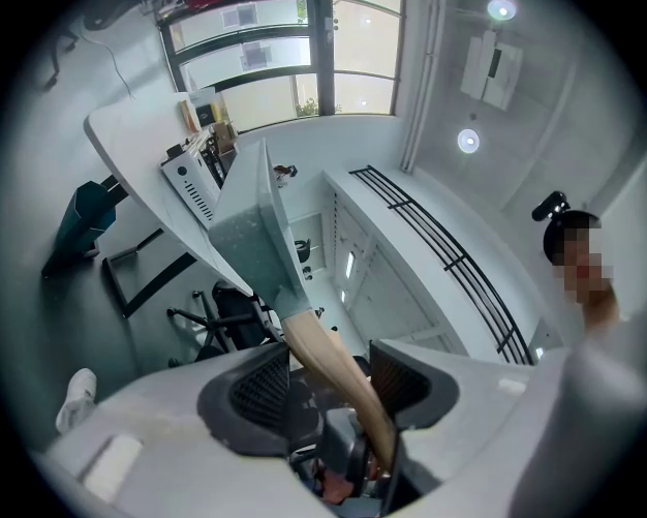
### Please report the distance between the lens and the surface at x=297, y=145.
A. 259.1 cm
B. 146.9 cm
A

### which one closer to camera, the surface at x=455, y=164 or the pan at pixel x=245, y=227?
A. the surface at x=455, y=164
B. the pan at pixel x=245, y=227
B

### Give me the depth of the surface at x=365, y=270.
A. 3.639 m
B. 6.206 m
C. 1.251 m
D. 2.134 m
A

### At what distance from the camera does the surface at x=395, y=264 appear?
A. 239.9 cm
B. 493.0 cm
A

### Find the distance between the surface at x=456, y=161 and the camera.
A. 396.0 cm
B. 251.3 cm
B

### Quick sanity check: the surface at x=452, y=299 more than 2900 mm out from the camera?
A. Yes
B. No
B

